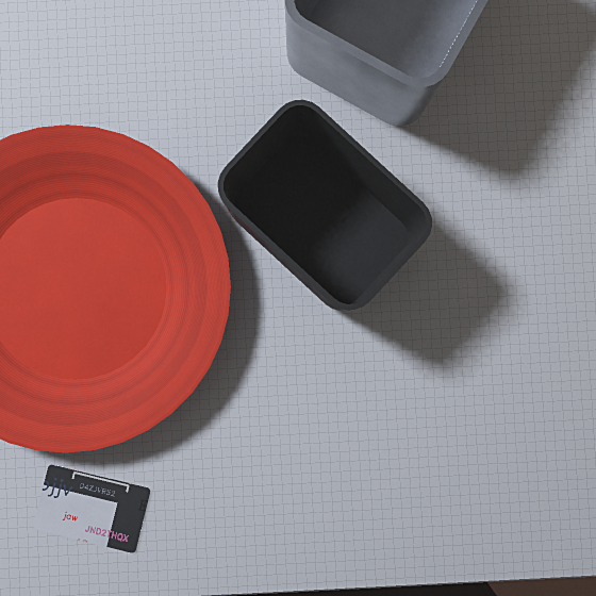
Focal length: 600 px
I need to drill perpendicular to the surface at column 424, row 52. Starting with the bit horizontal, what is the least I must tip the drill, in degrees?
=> Approx. 90 deg.
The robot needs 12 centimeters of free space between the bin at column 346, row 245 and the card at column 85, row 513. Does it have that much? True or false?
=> True.
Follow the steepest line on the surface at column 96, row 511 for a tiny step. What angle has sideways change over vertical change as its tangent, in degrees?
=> Approx. 90 deg.
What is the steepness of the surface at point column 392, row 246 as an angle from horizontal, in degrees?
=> Approx. 0 deg.
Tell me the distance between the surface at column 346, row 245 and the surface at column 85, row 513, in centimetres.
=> Approx. 31 centimeters.
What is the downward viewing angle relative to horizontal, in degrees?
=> Approx. 88 deg.
